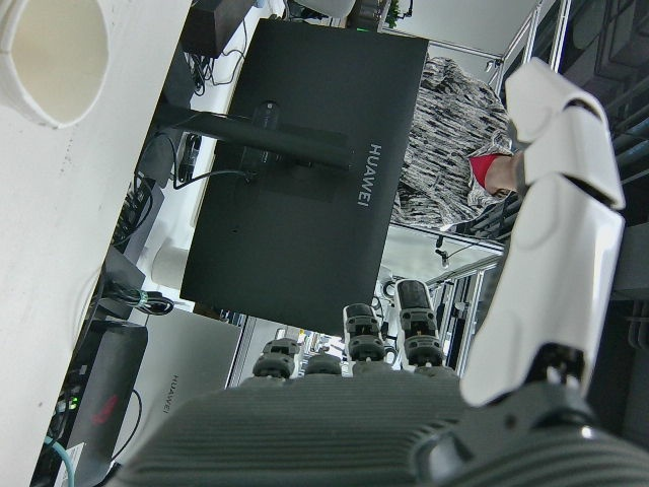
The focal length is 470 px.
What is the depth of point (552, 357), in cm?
8.2
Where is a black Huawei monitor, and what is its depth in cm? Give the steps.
Location: (287, 249)
Edge pixels: (270, 320), (336, 28)
Size in the image = sqrt((336 - 270)**2 + (320 - 28)**2) = 299 px
True size ~ 52.6 cm
Distance = focal length * true size / size in the image = 470 * 52.6 / 299 = 82.7 cm
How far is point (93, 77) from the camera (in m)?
0.299
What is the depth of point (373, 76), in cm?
80.7
